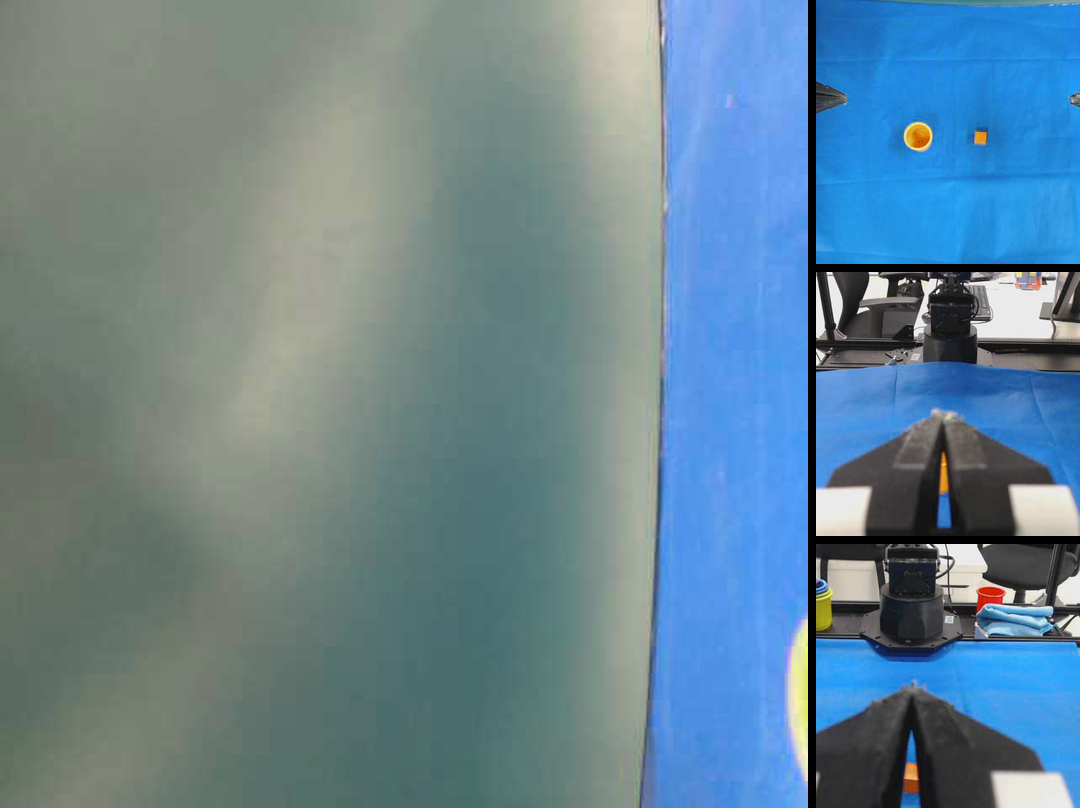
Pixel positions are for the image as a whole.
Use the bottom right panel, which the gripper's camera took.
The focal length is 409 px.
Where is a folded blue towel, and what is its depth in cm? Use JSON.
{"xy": [1012, 619], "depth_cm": 83.8}
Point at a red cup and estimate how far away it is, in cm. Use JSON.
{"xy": [990, 597], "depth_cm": 89.9}
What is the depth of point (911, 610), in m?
0.72
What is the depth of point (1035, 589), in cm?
174.5
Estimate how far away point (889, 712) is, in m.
0.09
